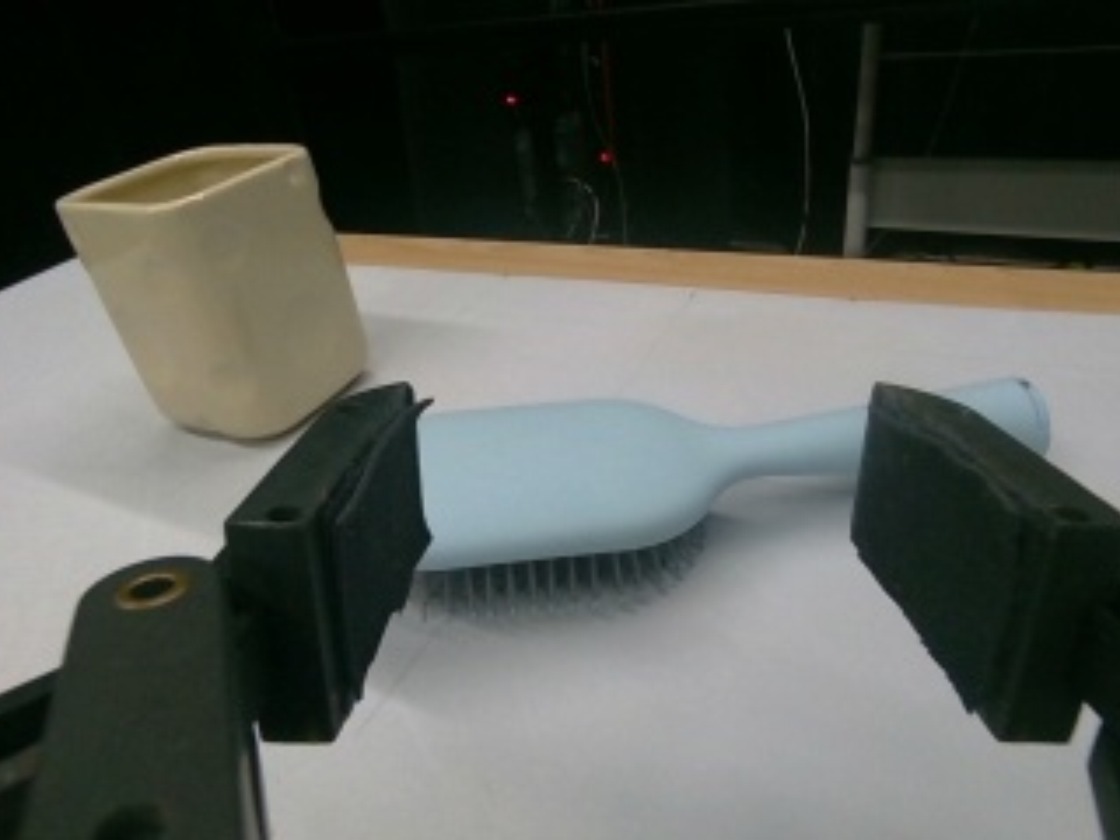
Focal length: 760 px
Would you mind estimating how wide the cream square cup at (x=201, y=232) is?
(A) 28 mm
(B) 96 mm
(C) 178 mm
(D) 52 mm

B

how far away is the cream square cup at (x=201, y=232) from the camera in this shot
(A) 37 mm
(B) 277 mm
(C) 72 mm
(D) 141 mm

B

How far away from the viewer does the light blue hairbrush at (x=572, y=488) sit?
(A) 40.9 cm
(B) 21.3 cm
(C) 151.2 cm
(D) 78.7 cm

B

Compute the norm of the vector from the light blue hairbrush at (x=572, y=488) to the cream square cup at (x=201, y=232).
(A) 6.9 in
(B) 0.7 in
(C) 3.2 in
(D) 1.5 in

A

